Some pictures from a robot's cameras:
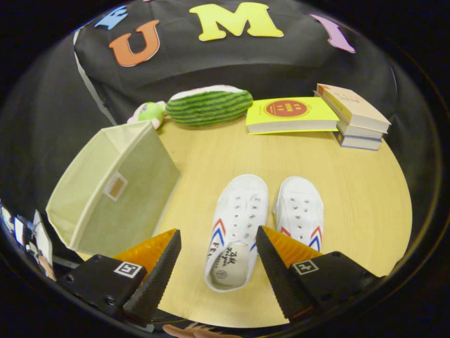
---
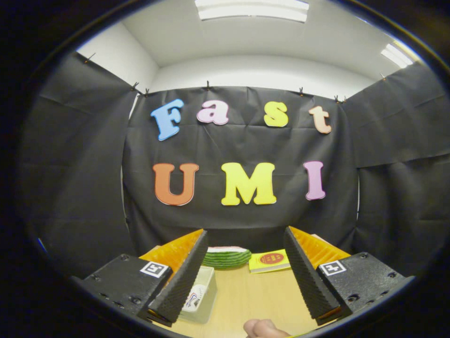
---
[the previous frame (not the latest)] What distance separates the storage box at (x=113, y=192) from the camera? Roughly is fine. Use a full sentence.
The camera is separated from the storage box at (x=113, y=192) by 0.17 metres.
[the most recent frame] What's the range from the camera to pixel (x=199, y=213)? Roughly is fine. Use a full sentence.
Seen from the camera, pixel (x=199, y=213) lies at a depth of 0.90 metres.
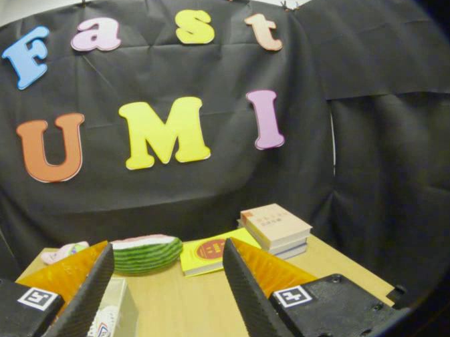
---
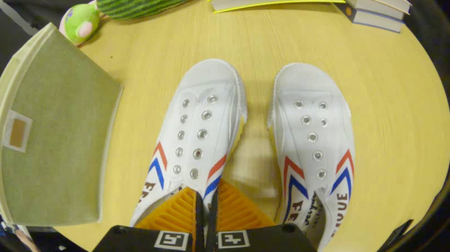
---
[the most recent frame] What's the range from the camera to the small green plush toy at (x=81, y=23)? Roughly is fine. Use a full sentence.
The range from the camera to the small green plush toy at (x=81, y=23) is 0.27 metres.
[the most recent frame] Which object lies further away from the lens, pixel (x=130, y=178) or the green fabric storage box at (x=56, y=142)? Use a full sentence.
From the camera's viewpoint, the farther of pixel (x=130, y=178) and the green fabric storage box at (x=56, y=142) is pixel (x=130, y=178).
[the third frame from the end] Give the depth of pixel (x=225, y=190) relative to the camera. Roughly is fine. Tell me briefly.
The z-distance from the camera to pixel (x=225, y=190) is 0.92 metres.
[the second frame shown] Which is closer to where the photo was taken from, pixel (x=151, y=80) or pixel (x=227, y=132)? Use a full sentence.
In the comparison between pixel (x=151, y=80) and pixel (x=227, y=132), the closer to the camera is pixel (x=227, y=132).
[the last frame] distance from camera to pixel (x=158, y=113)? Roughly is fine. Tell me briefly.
The scene depth at pixel (x=158, y=113) is 0.23 metres.
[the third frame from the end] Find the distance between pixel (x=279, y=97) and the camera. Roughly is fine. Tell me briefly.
Pixel (x=279, y=97) is at a depth of 1.05 metres.
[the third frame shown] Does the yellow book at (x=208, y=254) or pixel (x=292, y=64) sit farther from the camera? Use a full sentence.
Depth comparison of the yellow book at (x=208, y=254) and pixel (x=292, y=64): the farther is pixel (x=292, y=64).
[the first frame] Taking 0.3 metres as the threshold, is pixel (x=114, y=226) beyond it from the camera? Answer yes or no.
no
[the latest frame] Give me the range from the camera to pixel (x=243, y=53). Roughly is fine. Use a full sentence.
The estimated depth of pixel (x=243, y=53) from the camera is 0.24 metres.
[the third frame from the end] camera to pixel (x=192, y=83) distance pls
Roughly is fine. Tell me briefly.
The distance from the camera to pixel (x=192, y=83) is 1.21 metres.
